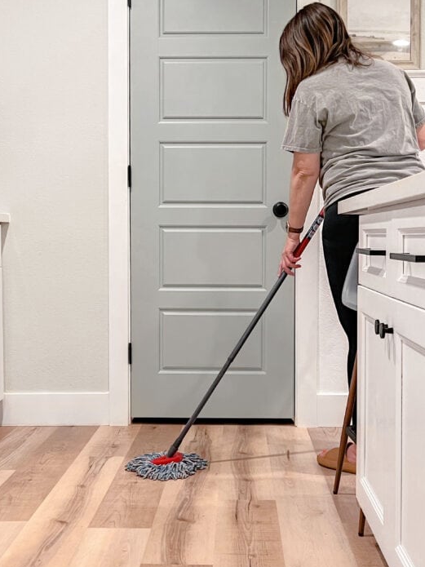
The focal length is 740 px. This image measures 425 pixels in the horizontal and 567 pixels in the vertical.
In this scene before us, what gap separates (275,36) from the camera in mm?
3304

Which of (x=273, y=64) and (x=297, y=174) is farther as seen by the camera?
(x=273, y=64)

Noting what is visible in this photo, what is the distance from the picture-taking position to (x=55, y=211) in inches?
133

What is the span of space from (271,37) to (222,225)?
2.81 feet

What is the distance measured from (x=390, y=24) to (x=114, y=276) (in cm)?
164

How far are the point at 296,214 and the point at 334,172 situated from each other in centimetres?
24

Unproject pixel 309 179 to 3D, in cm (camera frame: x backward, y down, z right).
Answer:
(-260, -36, 34)

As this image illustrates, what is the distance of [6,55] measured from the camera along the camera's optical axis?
131 inches

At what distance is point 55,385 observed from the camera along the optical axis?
3413 millimetres

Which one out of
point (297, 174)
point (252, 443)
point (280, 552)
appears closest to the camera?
point (280, 552)

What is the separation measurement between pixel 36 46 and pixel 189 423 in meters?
1.83

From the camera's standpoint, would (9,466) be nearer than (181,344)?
Yes

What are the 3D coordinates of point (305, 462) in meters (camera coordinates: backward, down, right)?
(-2.83, 0.68, 0.36)

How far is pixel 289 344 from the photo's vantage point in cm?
337

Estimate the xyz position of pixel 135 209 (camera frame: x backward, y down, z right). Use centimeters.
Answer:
(-337, -34, -35)

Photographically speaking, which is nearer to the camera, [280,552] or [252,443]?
[280,552]

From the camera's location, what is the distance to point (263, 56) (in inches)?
131

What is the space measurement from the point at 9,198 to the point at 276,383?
4.86 feet

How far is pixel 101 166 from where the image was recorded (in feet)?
11.0

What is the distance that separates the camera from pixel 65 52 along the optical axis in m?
3.33

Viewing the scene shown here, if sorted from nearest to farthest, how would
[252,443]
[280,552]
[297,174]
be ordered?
[280,552]
[297,174]
[252,443]

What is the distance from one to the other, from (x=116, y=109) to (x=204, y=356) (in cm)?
118

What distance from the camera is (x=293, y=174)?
2.64m
